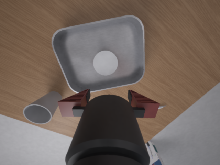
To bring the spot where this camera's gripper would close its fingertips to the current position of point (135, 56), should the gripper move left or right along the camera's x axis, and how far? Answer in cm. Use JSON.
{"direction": "right", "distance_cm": 9.1}

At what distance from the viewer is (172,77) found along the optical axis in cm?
34.2

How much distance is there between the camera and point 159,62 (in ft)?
1.034

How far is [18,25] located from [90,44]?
0.205m

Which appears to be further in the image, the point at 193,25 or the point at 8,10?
the point at 193,25

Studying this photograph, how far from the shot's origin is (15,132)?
1192mm

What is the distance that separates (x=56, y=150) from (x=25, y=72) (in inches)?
69.06

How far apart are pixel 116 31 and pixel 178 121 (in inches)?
67.70

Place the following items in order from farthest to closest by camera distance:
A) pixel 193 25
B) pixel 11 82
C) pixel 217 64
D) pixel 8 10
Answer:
pixel 217 64 > pixel 11 82 > pixel 193 25 > pixel 8 10

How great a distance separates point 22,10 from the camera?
229 mm

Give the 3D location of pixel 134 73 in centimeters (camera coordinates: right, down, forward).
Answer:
(9.3, -3.2, 32.2)

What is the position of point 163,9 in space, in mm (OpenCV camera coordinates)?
(160, -217, 251)

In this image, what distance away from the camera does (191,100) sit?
400mm

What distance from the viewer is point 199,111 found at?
51.15 inches

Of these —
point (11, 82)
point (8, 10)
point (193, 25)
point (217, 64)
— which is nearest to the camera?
point (8, 10)

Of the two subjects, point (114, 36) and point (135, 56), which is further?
point (135, 56)

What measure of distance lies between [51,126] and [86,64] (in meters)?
0.352

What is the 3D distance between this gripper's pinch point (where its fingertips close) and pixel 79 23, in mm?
234

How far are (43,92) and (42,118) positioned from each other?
103 mm

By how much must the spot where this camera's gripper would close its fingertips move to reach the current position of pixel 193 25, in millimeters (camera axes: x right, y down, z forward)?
(274, -206, 116)

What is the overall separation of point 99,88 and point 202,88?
45.5 centimetres

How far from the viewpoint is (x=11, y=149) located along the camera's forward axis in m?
1.328

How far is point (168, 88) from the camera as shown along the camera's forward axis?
0.363 metres

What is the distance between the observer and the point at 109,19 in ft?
0.706

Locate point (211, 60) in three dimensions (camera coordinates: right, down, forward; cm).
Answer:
(39.4, -8.4, 32.7)
